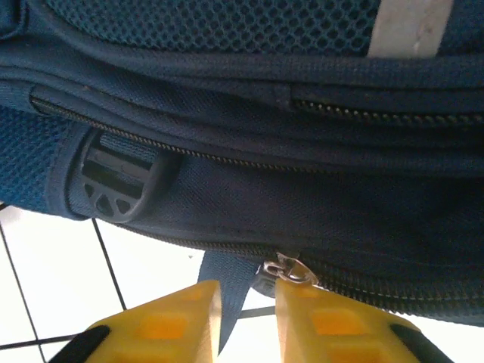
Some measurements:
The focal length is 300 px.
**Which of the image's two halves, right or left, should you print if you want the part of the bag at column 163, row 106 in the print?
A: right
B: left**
B

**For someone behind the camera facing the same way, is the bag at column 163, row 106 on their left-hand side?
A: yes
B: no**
A

